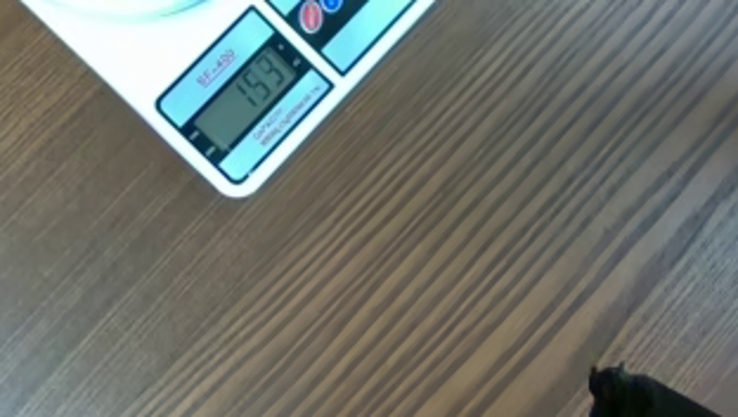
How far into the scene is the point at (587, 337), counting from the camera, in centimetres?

39.6 cm

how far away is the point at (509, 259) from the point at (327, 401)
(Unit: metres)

0.111 m

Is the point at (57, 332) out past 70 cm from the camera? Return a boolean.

False

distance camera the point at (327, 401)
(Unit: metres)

0.369 m

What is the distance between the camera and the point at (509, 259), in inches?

15.4 in

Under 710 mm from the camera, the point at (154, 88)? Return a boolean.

True

